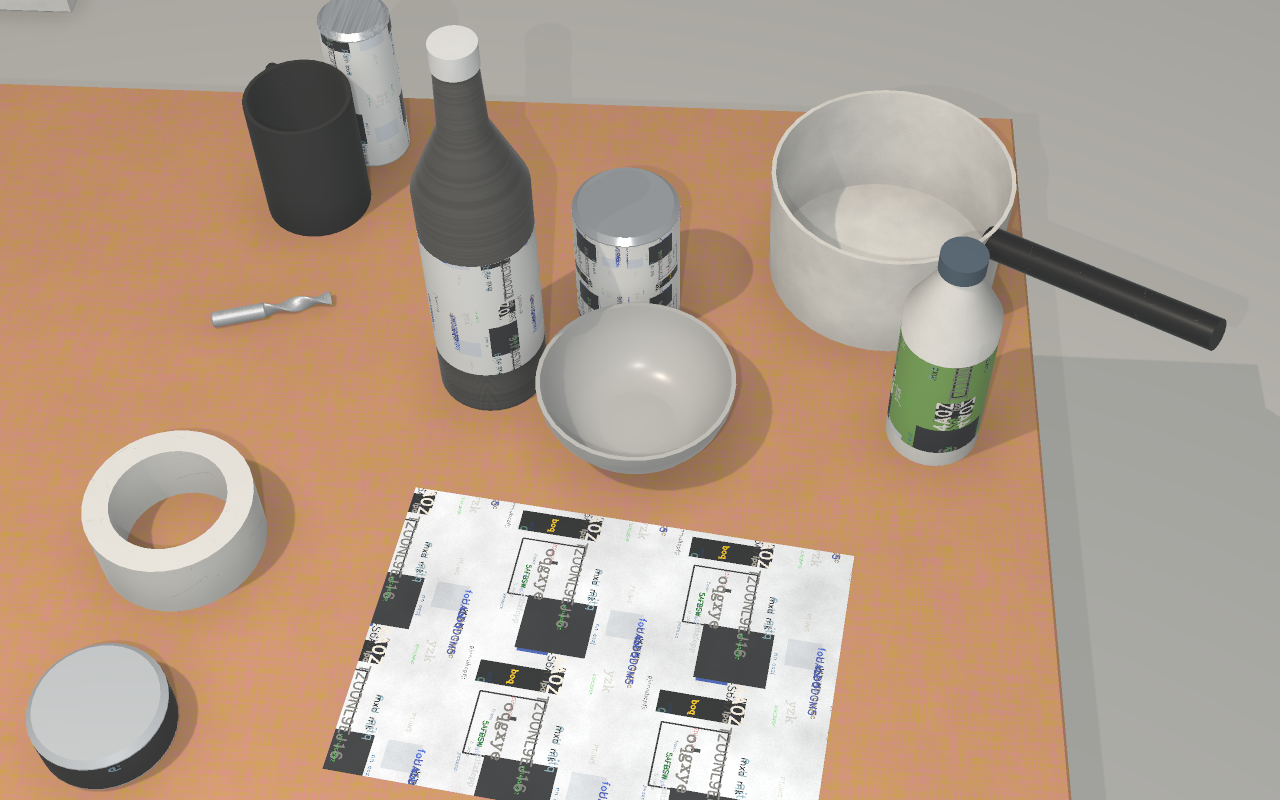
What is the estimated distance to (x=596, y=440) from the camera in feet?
3.98

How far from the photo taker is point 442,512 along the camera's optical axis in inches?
46.66

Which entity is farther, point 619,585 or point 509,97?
point 509,97

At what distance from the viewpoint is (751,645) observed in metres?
1.12

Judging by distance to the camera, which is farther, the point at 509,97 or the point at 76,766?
the point at 509,97

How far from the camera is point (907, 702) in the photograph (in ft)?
3.59

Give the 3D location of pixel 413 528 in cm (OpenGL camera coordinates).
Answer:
(-15.0, -8.5, -117.8)

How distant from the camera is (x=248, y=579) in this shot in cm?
115.6

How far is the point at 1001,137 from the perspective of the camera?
1.39 meters

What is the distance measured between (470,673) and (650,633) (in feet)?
0.38

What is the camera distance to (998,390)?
124.1 cm

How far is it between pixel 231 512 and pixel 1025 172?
58.98 inches

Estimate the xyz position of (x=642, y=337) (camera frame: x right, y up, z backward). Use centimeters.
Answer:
(0.2, 4.4, -124.0)

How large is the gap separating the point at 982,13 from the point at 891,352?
1427 millimetres

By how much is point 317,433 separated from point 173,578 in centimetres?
16.1

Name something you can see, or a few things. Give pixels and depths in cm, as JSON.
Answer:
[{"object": "pot", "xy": [905, 209], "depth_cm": 134.2}]

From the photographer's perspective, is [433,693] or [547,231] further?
[547,231]

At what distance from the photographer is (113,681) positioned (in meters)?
1.07
